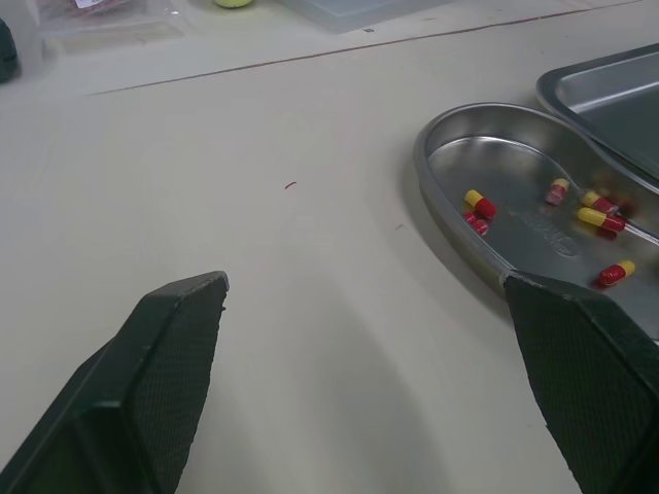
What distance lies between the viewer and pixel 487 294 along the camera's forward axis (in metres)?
0.179

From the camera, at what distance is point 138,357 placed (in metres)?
0.061

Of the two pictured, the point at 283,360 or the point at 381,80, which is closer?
the point at 283,360

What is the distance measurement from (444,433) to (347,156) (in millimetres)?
156

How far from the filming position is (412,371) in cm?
15.3

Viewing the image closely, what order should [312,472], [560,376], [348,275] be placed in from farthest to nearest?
[348,275], [312,472], [560,376]

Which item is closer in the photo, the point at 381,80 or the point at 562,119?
the point at 562,119

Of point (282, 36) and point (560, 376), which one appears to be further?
point (282, 36)

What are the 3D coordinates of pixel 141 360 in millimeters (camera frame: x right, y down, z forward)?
(-29, 17, 61)

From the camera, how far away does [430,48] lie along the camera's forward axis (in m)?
0.342

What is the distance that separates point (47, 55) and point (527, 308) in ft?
1.233

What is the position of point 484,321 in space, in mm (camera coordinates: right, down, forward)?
(64, 30, 169)

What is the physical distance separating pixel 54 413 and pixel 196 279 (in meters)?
0.039

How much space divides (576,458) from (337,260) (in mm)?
125

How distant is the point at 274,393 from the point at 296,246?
70 mm

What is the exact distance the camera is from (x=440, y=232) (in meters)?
0.203

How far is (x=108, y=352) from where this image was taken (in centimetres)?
6.3

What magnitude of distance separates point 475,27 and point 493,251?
30.3 cm

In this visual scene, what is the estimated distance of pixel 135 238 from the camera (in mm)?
191

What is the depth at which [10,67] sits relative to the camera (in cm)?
27.6

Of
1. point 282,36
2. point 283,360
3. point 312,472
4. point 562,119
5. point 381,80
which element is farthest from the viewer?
point 282,36

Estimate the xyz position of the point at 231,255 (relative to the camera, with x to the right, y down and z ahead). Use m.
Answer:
(-0.046, 0.003, 0.186)

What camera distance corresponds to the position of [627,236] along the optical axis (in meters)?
0.209
